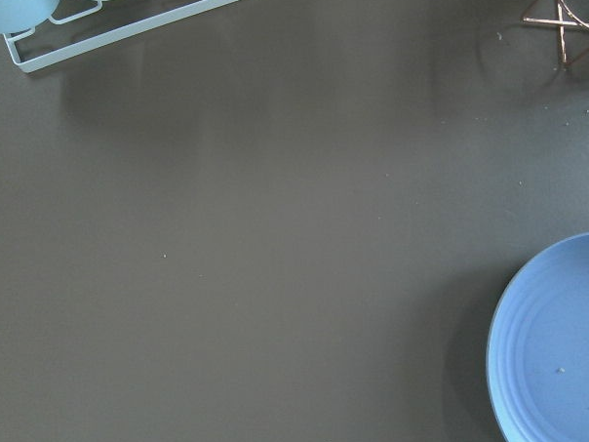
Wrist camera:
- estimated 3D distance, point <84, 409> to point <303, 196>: 25 cm.
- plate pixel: <565, 356>
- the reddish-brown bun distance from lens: Not in frame.
